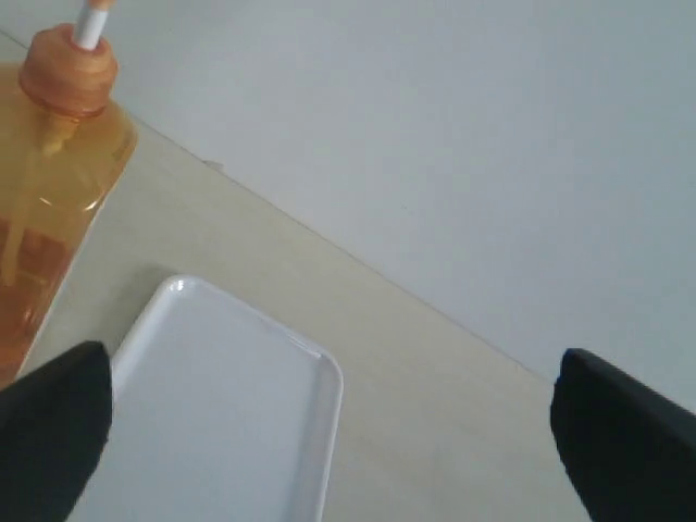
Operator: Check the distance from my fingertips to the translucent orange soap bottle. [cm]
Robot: 18.1
